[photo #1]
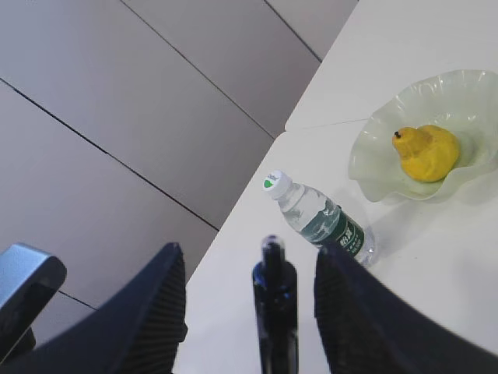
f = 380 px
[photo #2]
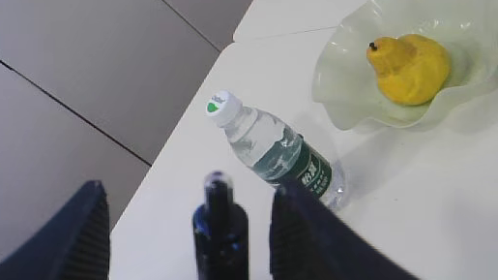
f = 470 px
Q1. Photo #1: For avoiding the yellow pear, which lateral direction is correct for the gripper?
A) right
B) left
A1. B)

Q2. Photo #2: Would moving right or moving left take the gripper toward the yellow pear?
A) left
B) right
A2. B)

